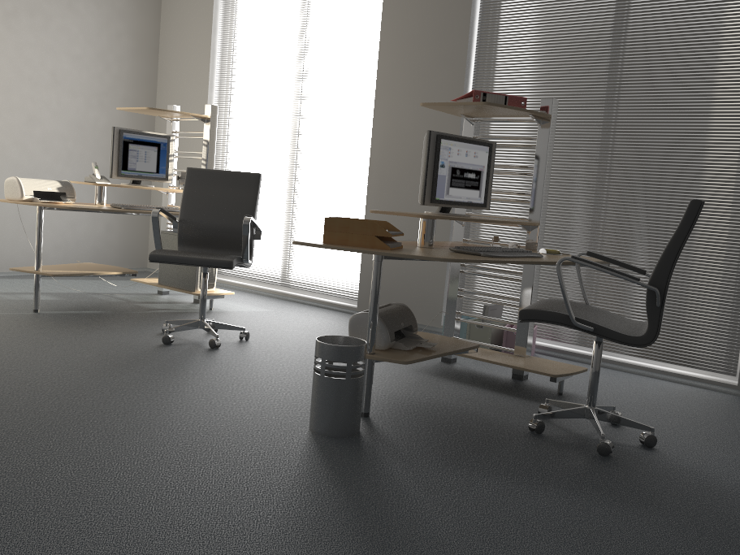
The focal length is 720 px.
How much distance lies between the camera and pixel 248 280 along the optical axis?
22.3 ft

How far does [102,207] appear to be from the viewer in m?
4.84

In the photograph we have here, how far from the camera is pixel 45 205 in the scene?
460 cm

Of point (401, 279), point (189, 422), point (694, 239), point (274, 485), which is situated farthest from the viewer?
point (401, 279)

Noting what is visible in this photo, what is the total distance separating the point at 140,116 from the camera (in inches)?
283

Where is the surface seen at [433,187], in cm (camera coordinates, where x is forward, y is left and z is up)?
(365, -32, 46)

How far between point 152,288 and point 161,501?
4.37 m

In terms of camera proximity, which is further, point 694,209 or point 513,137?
point 513,137

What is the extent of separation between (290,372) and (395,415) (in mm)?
807

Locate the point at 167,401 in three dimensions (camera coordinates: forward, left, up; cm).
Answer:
(311, 88, -54)

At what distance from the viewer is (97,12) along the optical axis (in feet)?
21.9

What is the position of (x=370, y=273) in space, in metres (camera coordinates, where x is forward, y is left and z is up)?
(5.75, -0.01, 0.03)

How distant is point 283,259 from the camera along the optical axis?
640 centimetres

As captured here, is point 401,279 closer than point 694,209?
No

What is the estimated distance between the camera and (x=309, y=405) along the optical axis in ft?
10.6

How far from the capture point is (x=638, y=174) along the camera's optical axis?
4.54 meters

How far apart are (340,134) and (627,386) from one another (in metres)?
3.20

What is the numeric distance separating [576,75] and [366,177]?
6.27 ft

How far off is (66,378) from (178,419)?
0.78 metres

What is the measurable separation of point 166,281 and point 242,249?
63.4 inches

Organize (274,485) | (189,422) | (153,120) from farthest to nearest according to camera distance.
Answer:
1. (153,120)
2. (189,422)
3. (274,485)

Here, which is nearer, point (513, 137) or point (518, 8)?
point (513, 137)

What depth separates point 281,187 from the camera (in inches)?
258
